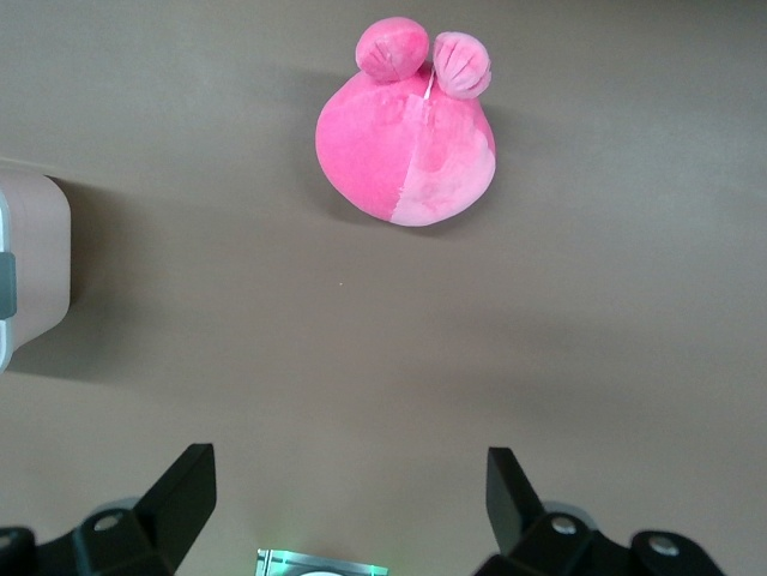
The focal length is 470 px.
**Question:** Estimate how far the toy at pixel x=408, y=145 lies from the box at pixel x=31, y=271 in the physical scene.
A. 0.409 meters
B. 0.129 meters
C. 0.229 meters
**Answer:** A

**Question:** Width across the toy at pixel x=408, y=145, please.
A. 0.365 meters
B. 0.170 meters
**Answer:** B

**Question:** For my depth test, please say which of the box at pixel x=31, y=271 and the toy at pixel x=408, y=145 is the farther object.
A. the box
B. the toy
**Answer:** A

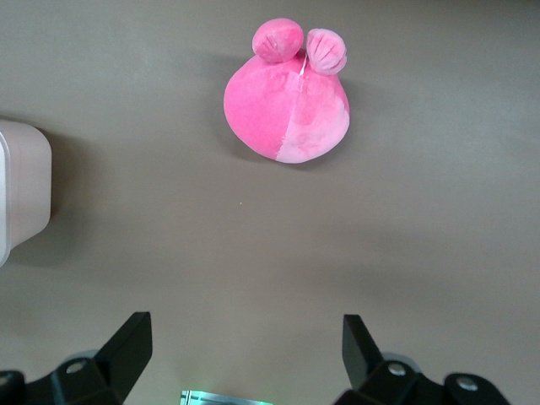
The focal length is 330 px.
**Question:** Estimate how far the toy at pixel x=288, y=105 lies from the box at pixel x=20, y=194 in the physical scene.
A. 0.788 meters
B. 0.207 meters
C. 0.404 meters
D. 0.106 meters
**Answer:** C

